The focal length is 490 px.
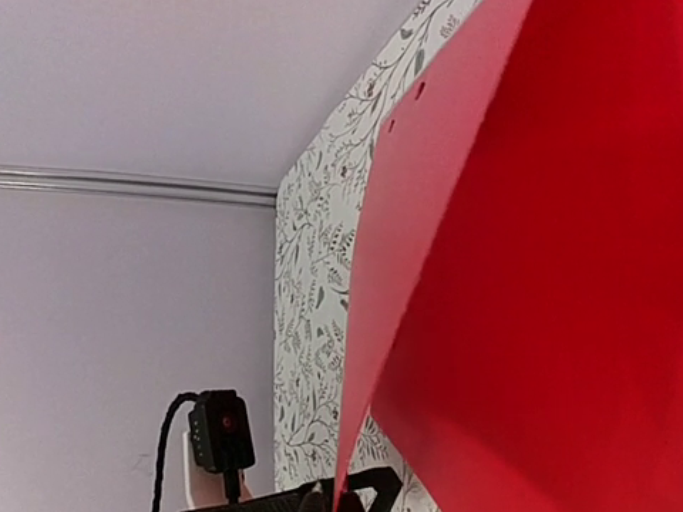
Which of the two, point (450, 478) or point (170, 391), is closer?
point (450, 478)

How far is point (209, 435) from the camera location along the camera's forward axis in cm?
28.4

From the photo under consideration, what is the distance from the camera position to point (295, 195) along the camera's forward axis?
0.670m

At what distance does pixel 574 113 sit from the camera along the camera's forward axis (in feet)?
0.654

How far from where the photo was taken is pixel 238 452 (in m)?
0.293

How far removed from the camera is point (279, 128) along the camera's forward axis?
618mm

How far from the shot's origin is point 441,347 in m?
0.284

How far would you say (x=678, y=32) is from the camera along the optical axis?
0.151m

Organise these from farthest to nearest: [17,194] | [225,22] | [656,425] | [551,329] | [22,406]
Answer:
1. [17,194]
2. [22,406]
3. [225,22]
4. [551,329]
5. [656,425]

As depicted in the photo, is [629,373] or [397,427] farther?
[397,427]

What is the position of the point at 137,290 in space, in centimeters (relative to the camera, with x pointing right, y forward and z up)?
(-32.7, 73.2, -5.6)

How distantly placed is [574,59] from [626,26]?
31 millimetres

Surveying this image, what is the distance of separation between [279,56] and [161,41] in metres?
0.122

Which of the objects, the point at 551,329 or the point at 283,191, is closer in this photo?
the point at 551,329

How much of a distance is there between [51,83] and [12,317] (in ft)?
1.283

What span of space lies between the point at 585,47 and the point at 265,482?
0.724 m

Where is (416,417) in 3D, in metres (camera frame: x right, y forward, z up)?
(0.050, 0.309, -0.107)

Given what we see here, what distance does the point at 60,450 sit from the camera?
626mm

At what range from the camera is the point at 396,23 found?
415 mm

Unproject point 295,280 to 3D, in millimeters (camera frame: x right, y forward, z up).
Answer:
(-61, 640, -33)

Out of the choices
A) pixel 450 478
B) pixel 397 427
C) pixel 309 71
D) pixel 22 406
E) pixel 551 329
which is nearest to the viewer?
pixel 551 329

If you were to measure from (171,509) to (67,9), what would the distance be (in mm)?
688

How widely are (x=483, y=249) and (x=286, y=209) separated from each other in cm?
49.7
